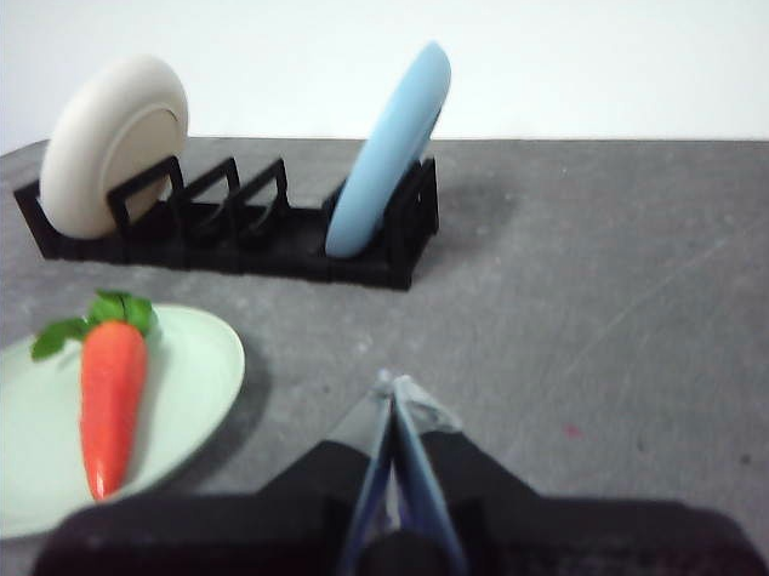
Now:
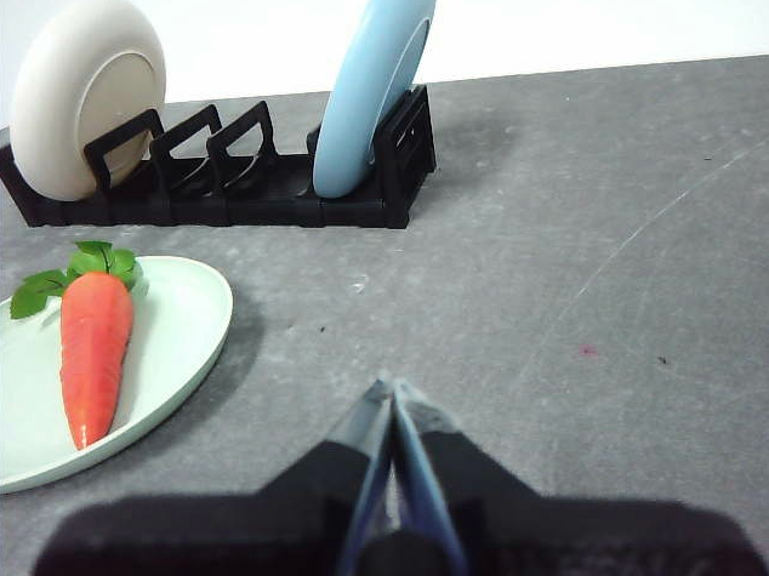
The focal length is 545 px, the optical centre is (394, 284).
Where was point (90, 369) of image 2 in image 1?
[109, 420]
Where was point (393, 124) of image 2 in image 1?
[404, 195]
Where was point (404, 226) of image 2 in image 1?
[406, 288]
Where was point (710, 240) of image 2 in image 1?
[689, 328]
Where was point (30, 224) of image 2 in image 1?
[46, 258]
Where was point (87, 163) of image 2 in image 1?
[109, 206]
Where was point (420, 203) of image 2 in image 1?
[422, 266]
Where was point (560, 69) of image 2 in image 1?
[559, 138]
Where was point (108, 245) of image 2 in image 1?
[128, 295]
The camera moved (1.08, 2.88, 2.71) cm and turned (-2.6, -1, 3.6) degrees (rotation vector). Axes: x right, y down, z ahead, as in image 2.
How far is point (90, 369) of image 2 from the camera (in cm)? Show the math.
In image 1: (109, 420)
Lens distortion: small
Corrected for the turn = (109, 420) rotated by (2.6, 1, -3.6) degrees = (132, 410)
Parallax in x = 132 - 90 = 42 px
Pixels from centre = 132 - 394 = -262 px
Depth = (focal length * move right - pixels from centre * move ahead) / parallax = (545 * 1.08 - (-262) * 2.71) / 42 = (588.6 - (-710.02)) / 42 = 1298.62 / 42 = 30.9 cm
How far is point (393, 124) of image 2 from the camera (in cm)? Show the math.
In image 1: (404, 195)
Lens distortion: small
Corrected for the turn = (404, 195) rotated by (2.6, 1, -3.6) degrees = (407, 169)
Parallax in y = 169 - 124 = 45 px
Pixels from centre = 169 - 284 = -115 px
Depth = (focal length * move down - pixels from centre * move ahead) / parallax = (545 * 2.88 - (-115) * 2.71) / 45 = (1569.6 - (-311.65)) / 45 = 1881.25 / 45 = 41.8 cm
